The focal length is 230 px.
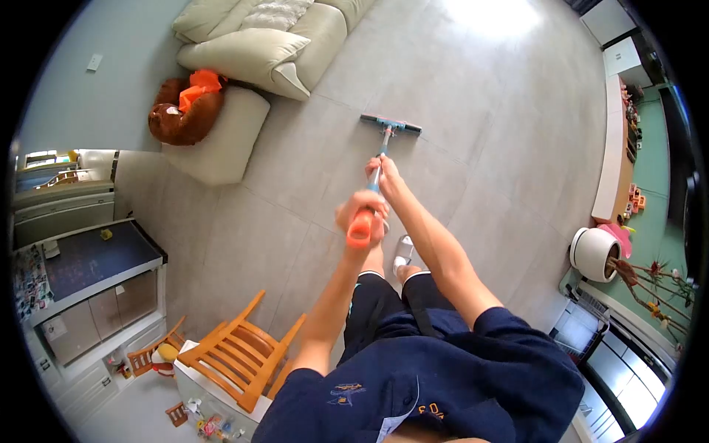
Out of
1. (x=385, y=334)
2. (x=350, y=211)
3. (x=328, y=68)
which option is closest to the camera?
(x=350, y=211)

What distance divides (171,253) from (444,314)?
2431mm

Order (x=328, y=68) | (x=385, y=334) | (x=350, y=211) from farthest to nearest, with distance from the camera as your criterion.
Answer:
(x=328, y=68)
(x=385, y=334)
(x=350, y=211)

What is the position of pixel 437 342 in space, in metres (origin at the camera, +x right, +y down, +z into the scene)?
(0.127, 0.175, 0.304)

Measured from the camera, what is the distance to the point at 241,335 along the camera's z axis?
1186 mm

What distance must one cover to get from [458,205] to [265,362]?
1557mm

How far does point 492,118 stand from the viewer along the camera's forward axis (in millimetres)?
1225

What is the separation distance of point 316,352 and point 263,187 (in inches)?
52.96

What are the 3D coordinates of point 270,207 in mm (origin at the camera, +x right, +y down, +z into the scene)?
(-584, -153, 1489)

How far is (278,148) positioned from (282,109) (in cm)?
28.1

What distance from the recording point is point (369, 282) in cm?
80.7

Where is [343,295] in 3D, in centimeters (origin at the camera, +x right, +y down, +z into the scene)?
(-2.2, 12.6, 41.8)

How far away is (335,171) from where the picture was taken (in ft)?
4.585

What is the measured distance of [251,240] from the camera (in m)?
1.582

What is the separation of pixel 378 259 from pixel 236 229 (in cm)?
116.9

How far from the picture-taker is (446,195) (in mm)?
1388

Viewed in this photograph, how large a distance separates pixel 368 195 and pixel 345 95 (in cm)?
128.3

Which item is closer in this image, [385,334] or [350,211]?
[350,211]

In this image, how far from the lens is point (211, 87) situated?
899 millimetres

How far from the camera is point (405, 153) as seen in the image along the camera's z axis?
130.4 cm

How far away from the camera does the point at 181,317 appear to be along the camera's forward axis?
1.833m

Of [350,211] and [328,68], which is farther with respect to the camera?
[328,68]

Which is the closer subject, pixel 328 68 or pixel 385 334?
pixel 385 334
